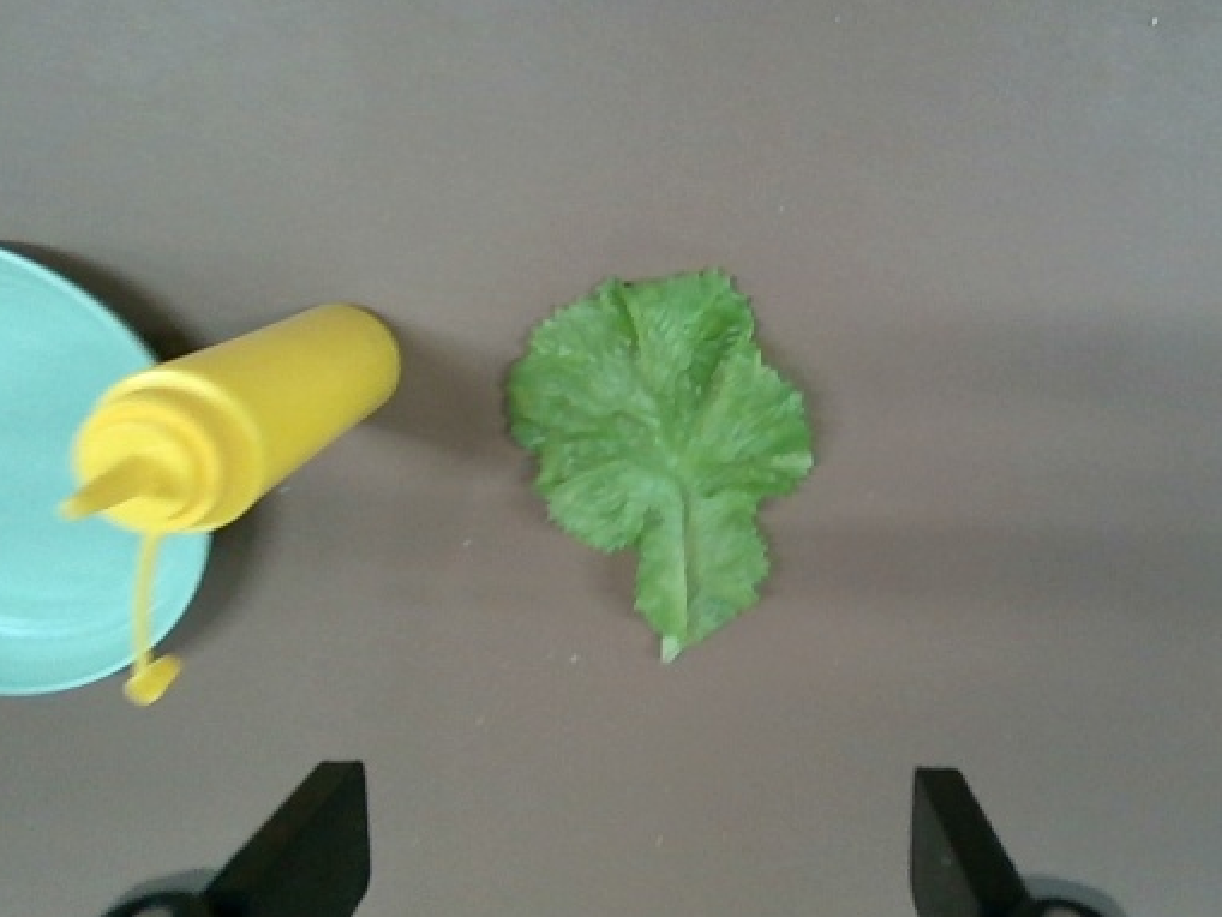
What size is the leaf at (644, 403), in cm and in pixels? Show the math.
Physical span ~ 14.2 cm
Endpoints: (578, 303), (762, 579)
Span in pixels = sqrt((762 - 578)**2 + (579 - 303)**2) = 332 px
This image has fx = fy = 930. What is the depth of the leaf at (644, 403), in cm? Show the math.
Depth = focal length * physical span / span in pixels = 930 * 14.2 / 332 = 39.8 cm
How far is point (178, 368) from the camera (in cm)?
25.2
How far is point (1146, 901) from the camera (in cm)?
47.0
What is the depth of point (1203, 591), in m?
0.417
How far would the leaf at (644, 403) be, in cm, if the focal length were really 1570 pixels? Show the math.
Depth = focal length * physical span / span in pixels = 1570 * 14.2 / 332 = 67.2 cm
